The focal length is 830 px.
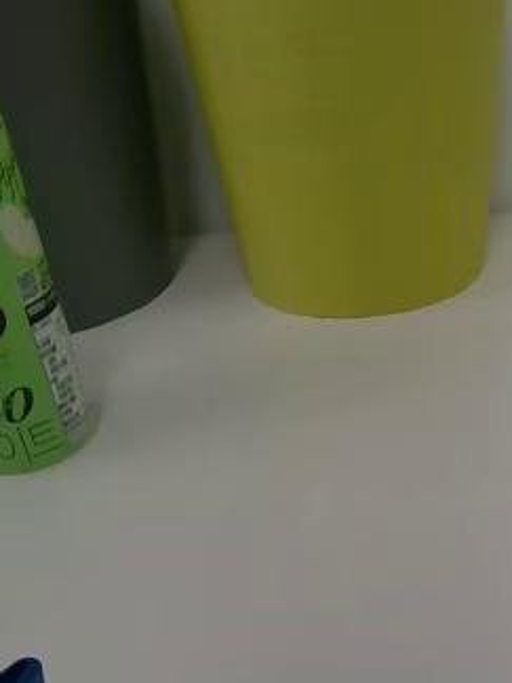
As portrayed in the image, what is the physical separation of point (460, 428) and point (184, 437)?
0.440 feet

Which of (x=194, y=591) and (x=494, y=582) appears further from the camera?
(x=194, y=591)

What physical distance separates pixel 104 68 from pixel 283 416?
230 mm

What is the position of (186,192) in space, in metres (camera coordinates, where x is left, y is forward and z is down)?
(0.052, 0.668, -0.113)

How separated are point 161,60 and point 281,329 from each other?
0.778ft

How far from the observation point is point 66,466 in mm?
402

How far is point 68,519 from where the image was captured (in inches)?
14.29

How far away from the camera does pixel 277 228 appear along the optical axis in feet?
1.624

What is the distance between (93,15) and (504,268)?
28.6cm

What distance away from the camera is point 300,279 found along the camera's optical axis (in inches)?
19.81

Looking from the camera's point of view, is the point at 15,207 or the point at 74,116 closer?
the point at 15,207

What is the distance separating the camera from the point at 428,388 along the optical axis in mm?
416

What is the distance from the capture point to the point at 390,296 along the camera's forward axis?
0.496 m

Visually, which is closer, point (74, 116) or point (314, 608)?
point (314, 608)

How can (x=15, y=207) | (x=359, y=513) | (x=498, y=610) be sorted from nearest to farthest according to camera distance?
(x=498, y=610), (x=359, y=513), (x=15, y=207)

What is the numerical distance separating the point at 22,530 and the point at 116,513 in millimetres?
41

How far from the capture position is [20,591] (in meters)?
0.326

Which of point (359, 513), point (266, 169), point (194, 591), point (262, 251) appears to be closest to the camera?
point (194, 591)

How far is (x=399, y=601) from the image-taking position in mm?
286

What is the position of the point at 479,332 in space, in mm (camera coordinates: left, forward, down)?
(-127, 463, -5)

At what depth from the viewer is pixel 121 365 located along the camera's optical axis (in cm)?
49.0

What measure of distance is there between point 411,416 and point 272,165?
167 mm

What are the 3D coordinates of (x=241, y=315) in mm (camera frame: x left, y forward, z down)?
(8, 531, -15)
